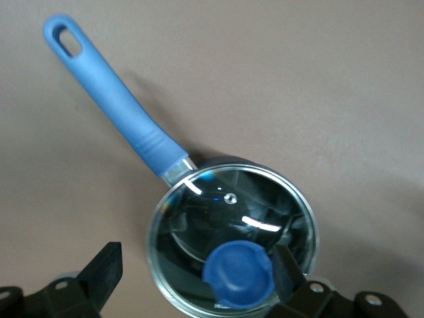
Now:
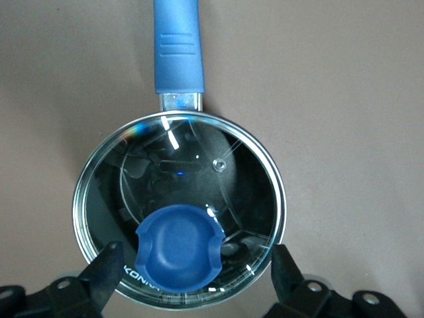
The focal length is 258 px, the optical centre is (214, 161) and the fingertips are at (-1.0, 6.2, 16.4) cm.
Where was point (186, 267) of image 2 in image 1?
[253, 282]
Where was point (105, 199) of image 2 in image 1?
[176, 262]
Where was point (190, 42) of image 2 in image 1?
[156, 135]
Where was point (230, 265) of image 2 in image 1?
[294, 250]
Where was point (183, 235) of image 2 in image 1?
[236, 263]
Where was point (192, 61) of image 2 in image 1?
[166, 144]
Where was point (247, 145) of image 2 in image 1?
[243, 169]
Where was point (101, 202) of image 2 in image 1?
[175, 267]
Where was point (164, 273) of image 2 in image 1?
[241, 295]
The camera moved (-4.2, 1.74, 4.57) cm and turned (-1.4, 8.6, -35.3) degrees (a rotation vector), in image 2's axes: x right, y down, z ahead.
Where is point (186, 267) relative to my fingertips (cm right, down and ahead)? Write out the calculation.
In image 1: (253, 282)
Lens distortion: small
Corrected for the turn = (253, 282) rotated by (1.4, -8.6, 35.3) degrees = (141, 265)
Disparity in x = 141 - 186 = -45 px
Pixels from centre = 141 - 214 = -73 px
Depth = (focal length × move right - pixels from centre × move ahead) / disparity = (258 × (-4.2) - (-73) × 4.57) / (-45) = (-1083.6 - (-333.61)) / (-45) = -749.99 / (-45) = 16.7 cm
Right of the camera = (x - centre x) × depth / focal length = (186 - 214) × 16.7 / 258 = -1.8 cm
Down from the camera = (y - centre y) × depth / focal length = (267 - 161) × 16.7 / 258 = 6.9 cm
From the fingertips = (right, down, depth) - fingertips = (-1.8, 6.9, 16.7) - (-1.0, 6.2, 16.4) = (-0.8, 0.7, 0.3) cm
Between the fingers? yes
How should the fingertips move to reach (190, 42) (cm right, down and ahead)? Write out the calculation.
In image 1: (156, 135)
Lens distortion: small
Corrected for the turn = (156, 135) rotated by (1.4, -8.6, 35.3) degrees = (145, 86)
Disparity in x = 145 - 190 = -45 px
Pixels from centre = 145 - 214 = -69 px
Depth = (focal length × move right - pixels from centre × move ahead) / disparity = (258 × (-4.2) - (-69) × 4.57) / (-45) = (-1083.6 - (-315.33)) / (-45) = -768.27 / (-45) = 17.1 cm
Right of the camera = (x - centre x) × depth / focal length = (190 - 214) × 17.1 / 258 = -1.6 cm
Down from the camera = (y - centre y) × depth / focal length = (42 - 161) × 17.1 / 258 = -7.9 cm
From the fingertips = (right, down, depth) - fingertips = (-1.6, -7.9, 17.1) - (-1.0, 6.2, 16.4) = (-0.6, -14.1, 0.7) cm
Between the fingers? no
